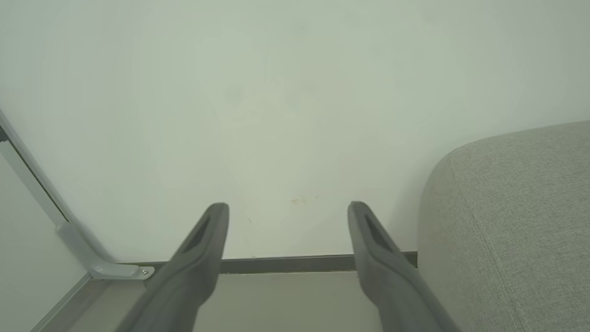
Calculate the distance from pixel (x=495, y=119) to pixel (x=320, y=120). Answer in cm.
approx. 27.5 cm
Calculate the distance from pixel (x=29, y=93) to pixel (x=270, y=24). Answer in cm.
approx. 54.5 cm
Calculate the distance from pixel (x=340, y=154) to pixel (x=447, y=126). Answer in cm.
approx. 18.2 cm
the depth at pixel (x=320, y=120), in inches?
approx. 21.0 in
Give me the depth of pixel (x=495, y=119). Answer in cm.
approx. 46.7 cm
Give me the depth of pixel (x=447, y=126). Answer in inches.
approx. 19.3 in
